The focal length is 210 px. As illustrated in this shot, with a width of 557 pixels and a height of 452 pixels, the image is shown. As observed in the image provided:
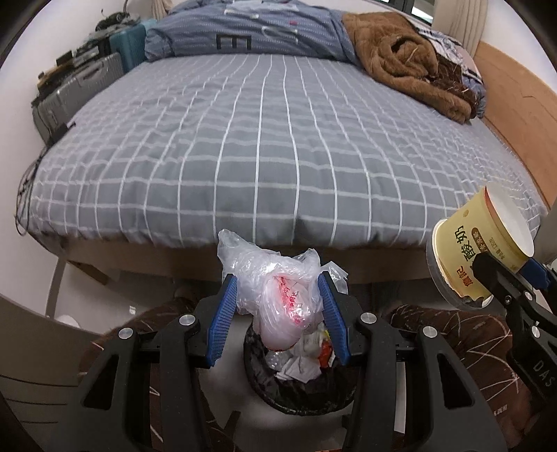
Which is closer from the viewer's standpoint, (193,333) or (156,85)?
(193,333)

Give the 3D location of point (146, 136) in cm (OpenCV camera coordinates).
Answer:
(-21.7, -15.3, 28.3)

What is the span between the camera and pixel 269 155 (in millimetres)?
264

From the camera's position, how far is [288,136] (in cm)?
29.9

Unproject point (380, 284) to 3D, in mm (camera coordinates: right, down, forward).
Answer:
(356, 194, 657)

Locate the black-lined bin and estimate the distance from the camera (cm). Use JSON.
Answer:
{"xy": [299, 386], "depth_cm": 42.7}

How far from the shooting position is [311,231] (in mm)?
252

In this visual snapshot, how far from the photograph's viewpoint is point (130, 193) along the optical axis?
9.28 inches

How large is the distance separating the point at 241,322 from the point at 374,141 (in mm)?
614

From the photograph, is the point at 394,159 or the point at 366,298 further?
the point at 366,298

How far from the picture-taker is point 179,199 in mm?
245

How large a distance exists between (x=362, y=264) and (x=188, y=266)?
0.324 meters

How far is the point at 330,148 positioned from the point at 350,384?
46.9cm

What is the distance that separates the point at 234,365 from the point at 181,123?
0.660 m

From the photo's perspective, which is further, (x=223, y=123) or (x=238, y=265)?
(x=223, y=123)

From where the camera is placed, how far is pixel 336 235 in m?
0.253

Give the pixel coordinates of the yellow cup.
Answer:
(477, 250)

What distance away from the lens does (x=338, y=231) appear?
251mm

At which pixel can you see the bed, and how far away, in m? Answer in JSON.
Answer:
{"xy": [279, 146], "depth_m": 0.276}

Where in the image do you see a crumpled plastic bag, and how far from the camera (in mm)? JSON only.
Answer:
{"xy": [279, 299], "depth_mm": 110}

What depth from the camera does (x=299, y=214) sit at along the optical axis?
0.247 meters
